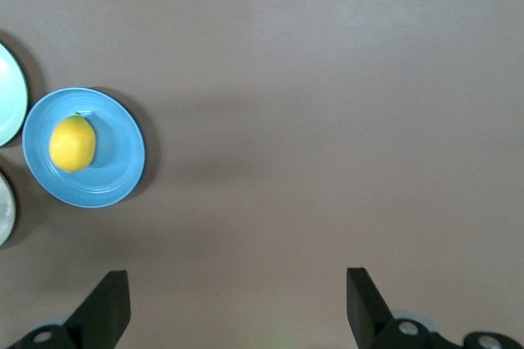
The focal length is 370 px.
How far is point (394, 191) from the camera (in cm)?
59.4
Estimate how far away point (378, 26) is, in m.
0.537
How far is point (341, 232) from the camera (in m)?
0.615
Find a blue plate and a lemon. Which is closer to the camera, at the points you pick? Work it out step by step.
Blue plate: pixel (106, 181), depth: about 60.4 cm
Lemon: pixel (73, 138), depth: about 54.2 cm
Compare the depths: 54.2 < 60.4
Closer: lemon
